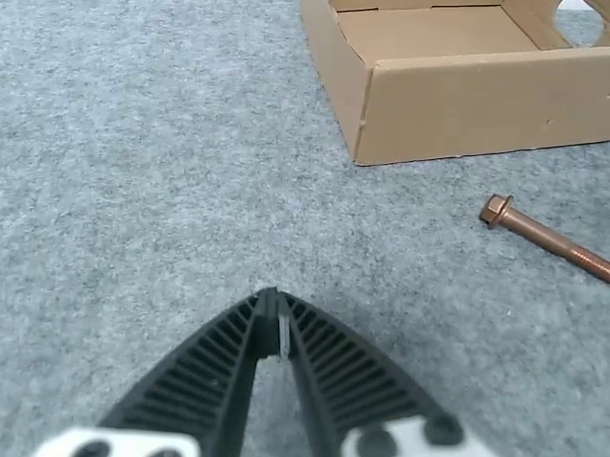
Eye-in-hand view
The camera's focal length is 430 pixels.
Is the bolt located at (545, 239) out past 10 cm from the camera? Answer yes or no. Yes.
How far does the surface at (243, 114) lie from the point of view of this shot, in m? Its depth is about 0.285 m.
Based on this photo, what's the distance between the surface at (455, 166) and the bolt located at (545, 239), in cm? Roughly 6.8 cm.
